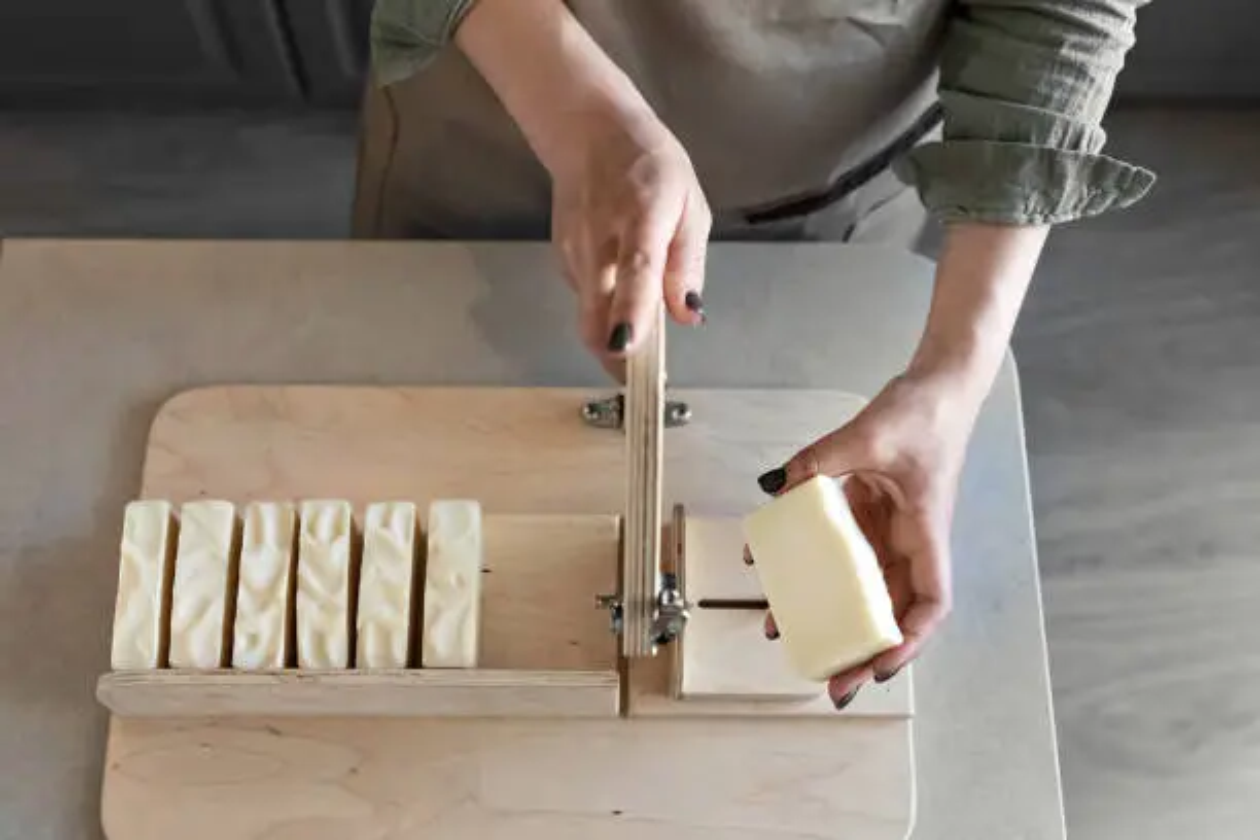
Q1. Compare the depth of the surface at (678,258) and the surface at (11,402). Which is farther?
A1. The surface at (11,402)

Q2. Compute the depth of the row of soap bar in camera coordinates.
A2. 43.0 inches

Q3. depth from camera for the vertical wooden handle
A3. 40.0 inches

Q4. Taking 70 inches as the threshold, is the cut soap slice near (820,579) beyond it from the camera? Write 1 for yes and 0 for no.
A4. 0

